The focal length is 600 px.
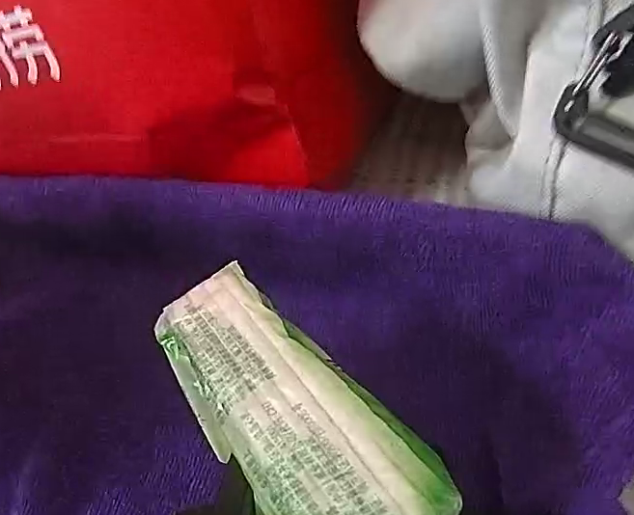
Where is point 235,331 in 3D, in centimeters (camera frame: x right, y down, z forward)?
(-1.5, 1.3, 10.6)

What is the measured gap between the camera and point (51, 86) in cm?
17.0

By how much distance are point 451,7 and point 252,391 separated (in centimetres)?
10.7

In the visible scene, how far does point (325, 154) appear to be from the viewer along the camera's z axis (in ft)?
0.609

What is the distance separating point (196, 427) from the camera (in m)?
0.162

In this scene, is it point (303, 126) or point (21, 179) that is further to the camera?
point (21, 179)

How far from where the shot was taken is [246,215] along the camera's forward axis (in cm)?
17.0

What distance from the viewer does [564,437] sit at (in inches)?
4.42

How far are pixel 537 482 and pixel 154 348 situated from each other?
0.120 m

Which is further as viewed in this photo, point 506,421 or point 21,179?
point 21,179

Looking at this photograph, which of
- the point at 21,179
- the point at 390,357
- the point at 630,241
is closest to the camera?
the point at 630,241

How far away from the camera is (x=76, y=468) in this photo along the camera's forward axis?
0.162 m

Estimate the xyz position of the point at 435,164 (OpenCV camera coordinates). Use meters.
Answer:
(0.042, -0.034, 0.208)

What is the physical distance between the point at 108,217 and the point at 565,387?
149 millimetres

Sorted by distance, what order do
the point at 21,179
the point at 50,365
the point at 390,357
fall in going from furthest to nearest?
1. the point at 21,179
2. the point at 50,365
3. the point at 390,357

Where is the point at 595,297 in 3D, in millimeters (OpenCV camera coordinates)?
(63, 8, 125)

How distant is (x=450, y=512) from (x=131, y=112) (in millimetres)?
143

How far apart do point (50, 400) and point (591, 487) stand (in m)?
0.162

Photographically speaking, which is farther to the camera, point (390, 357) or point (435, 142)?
point (435, 142)

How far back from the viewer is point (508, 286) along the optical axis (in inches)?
5.51

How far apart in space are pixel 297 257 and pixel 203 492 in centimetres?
7.0

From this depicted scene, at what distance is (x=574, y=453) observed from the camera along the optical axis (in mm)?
108

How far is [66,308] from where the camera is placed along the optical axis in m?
0.200
